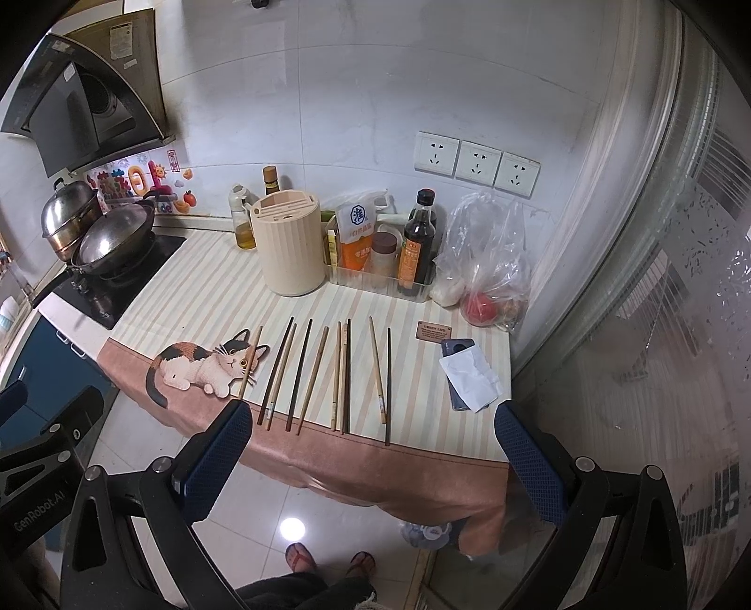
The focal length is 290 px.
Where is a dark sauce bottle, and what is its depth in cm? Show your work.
Pixel: (416, 257)
Opposite edges: (403, 240), (432, 244)
Size in pixels = √((432 - 403)² + (244 - 240)²) = 29 px
Actual size ≈ 5.8 cm
Depth = focal length × actual size / size in pixels = 290 × 5.8 / 29 = 58.0 cm
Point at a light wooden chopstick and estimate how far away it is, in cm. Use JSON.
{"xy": [314, 373], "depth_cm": 53.6}
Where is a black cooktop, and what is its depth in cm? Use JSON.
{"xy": [126, 282], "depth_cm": 64.9}
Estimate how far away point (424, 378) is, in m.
0.55
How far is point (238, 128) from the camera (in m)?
0.55
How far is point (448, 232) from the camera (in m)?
0.52
